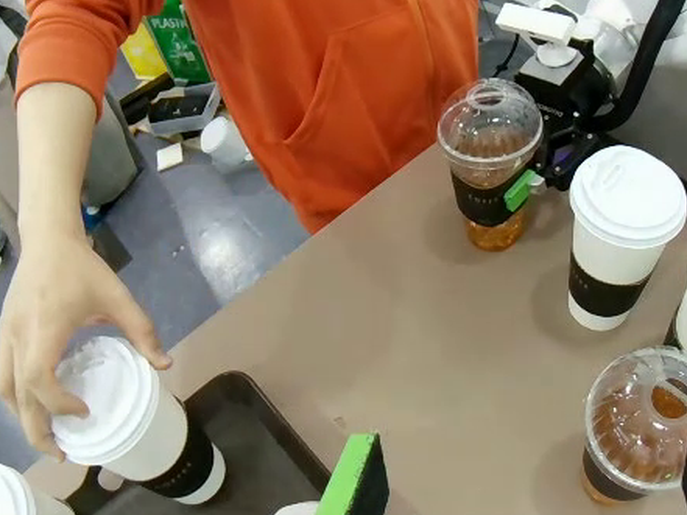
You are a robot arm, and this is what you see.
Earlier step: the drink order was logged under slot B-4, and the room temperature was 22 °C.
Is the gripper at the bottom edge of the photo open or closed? It can't be told, because only one of its fingers is clearly in view.
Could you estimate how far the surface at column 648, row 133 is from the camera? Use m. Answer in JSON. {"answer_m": 0.611}
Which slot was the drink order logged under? Slot B-4
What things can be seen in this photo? Lidded white cups, clear cups with amber drinks, a dark tray, a table, a person in orange, robot parts
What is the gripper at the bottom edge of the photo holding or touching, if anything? It isn't clear that it holds anything, though part of something white is right beside it.
